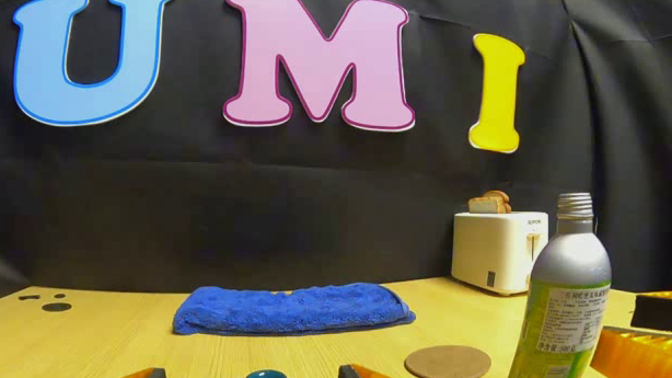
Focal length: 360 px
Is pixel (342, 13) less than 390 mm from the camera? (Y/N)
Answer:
N
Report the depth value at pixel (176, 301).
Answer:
554 mm
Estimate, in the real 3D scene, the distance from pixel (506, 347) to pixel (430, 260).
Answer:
397 mm
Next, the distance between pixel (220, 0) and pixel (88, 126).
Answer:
358 mm
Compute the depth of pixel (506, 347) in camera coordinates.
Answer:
346 mm
